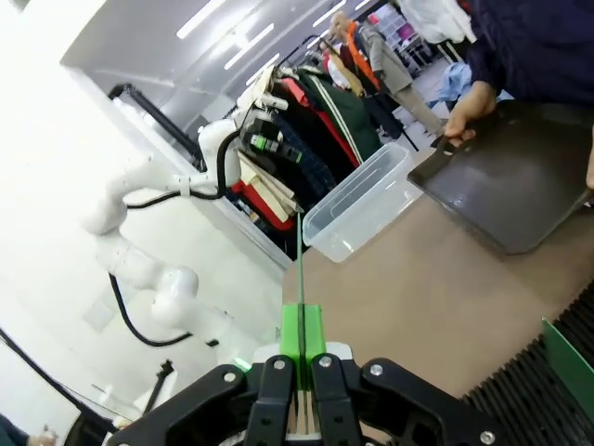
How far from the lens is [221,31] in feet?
11.394

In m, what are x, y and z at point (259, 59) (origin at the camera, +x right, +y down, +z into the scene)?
(-0.755, -3.332, 5.968)

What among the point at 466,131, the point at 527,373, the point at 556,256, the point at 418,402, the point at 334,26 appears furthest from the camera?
the point at 334,26

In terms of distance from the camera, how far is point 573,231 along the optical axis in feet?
1.106

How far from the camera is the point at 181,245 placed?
1980mm

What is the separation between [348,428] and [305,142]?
1876 mm

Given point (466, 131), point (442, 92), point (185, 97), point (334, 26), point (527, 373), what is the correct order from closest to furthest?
1. point (527, 373)
2. point (466, 131)
3. point (442, 92)
4. point (334, 26)
5. point (185, 97)

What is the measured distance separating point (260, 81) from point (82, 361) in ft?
8.519

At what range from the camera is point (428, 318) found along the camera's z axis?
45.7 cm

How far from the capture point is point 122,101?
6.663 ft

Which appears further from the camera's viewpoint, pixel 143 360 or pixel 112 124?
pixel 143 360

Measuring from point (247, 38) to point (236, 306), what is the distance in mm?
4067

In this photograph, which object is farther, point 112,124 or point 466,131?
point 112,124

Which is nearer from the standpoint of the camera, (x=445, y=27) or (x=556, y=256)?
(x=556, y=256)

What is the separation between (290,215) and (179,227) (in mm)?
706

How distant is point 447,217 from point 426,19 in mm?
1936

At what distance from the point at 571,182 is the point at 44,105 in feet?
8.305

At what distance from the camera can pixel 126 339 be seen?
220.2 centimetres

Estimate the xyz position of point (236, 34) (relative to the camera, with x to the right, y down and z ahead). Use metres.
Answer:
(-0.830, -2.623, 3.929)

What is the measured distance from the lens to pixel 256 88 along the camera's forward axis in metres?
1.863

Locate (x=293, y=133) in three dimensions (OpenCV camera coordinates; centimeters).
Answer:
(-2.3, -54.5, 184.0)

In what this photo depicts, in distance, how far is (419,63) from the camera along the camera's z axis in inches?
244.89

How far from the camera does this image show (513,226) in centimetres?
36.8
